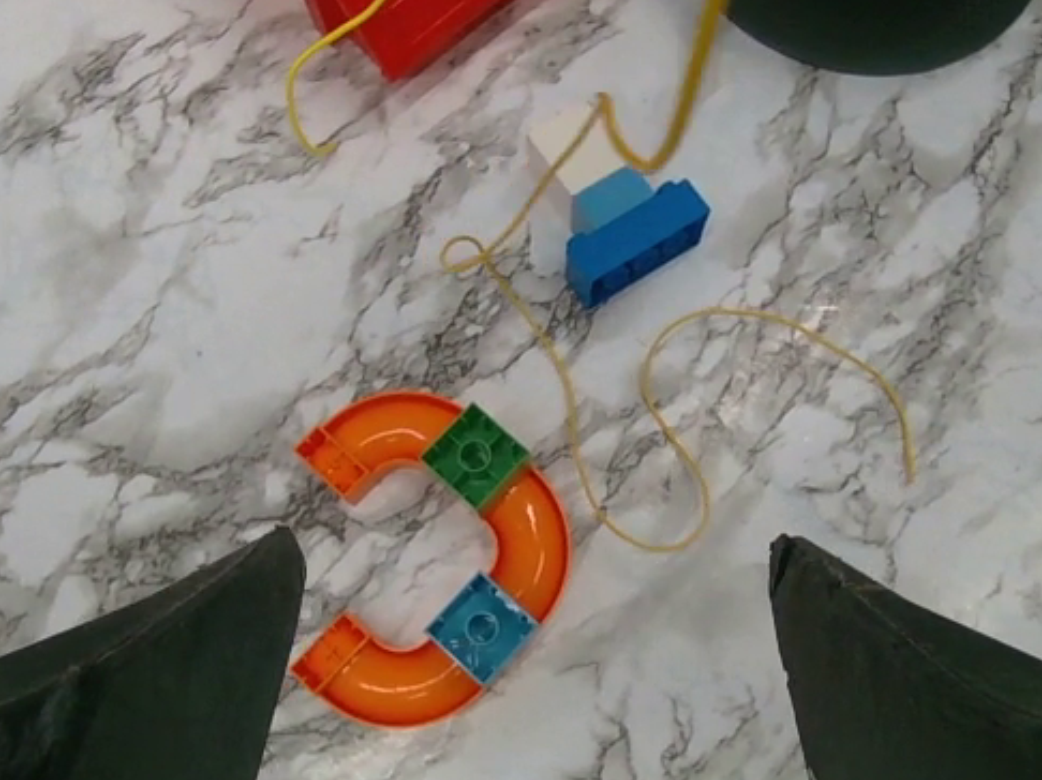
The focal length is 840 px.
The z-distance from the camera to the blue brick at (614,256) is 362 millimetres.
The true length of the blue brick at (614,256), not its pixel size, is 68 millimetres.
From the viewpoint of this photo, the marble is 389 millimetres away.
